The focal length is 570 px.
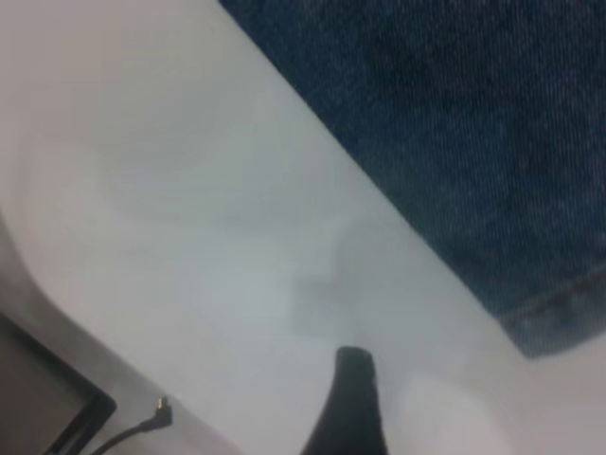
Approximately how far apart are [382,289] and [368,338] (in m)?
0.018

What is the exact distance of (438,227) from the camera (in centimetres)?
17.7

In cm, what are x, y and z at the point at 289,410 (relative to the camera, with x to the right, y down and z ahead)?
(-0.3, 6.3, 20.5)

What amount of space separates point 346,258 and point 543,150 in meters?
0.066

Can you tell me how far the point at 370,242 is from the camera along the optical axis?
182 millimetres

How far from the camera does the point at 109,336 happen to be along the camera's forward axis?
0.208 metres

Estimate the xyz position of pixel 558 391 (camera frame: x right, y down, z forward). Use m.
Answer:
(0.084, 0.051, 0.187)

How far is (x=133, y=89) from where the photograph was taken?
0.594 feet

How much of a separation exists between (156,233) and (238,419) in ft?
0.242

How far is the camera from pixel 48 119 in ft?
0.619

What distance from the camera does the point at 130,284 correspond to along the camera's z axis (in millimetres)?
201

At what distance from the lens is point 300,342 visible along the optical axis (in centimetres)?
19.6

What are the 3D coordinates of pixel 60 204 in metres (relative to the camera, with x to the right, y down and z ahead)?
(-0.080, -0.010, 0.196)

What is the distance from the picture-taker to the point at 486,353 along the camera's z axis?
187 mm

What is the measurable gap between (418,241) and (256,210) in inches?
2.06

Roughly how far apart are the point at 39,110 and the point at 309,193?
0.301 feet

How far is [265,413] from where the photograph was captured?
20.7cm

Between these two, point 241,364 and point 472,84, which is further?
point 241,364

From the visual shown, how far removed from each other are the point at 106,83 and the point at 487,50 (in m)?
0.114

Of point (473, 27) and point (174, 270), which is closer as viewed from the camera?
point (473, 27)
